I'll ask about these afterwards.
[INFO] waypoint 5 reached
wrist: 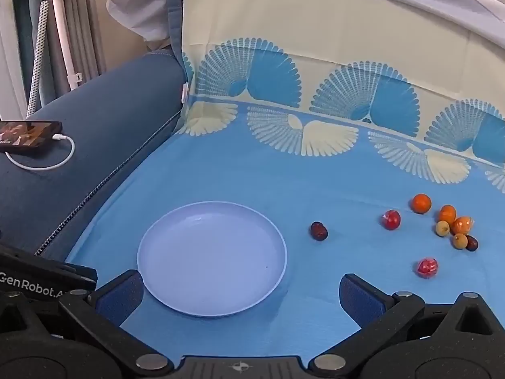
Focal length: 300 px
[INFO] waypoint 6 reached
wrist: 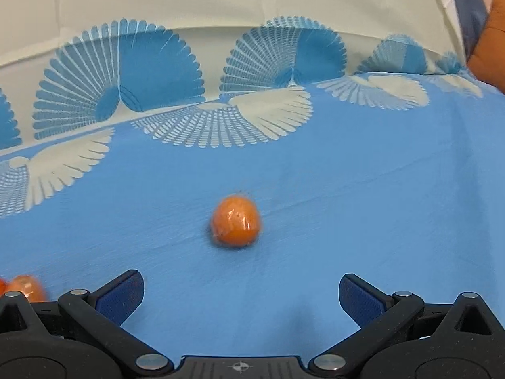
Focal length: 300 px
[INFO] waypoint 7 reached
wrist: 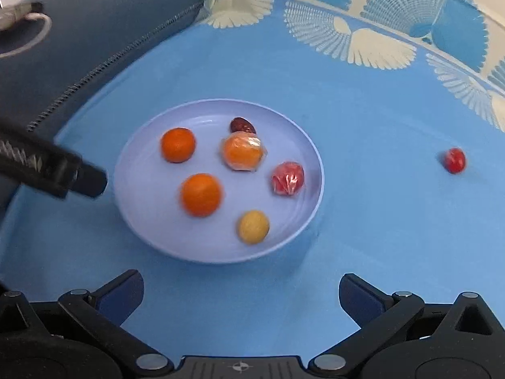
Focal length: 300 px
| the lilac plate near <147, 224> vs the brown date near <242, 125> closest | The lilac plate. |
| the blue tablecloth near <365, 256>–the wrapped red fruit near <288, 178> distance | 0.10 meters. |
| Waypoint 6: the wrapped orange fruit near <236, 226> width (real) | 0.04 meters. |
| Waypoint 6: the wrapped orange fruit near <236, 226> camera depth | 0.22 meters. |
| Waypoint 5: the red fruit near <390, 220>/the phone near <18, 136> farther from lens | The red fruit. |
